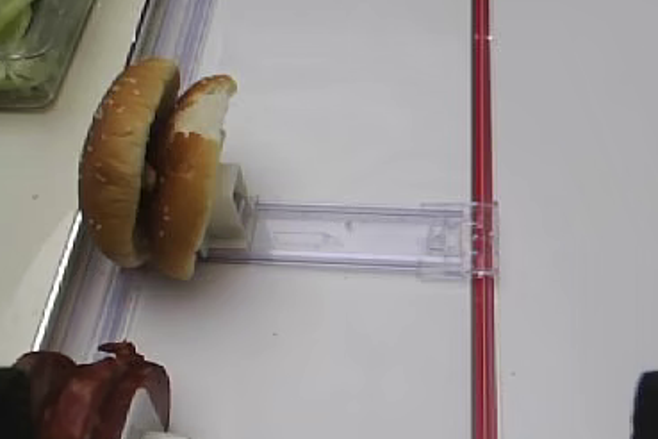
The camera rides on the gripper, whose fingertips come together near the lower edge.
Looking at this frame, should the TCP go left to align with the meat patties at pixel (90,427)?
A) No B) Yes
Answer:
B) Yes
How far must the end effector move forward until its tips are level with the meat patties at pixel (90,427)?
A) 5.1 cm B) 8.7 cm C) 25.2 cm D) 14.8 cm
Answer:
D) 14.8 cm
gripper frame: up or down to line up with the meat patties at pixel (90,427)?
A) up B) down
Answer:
B) down
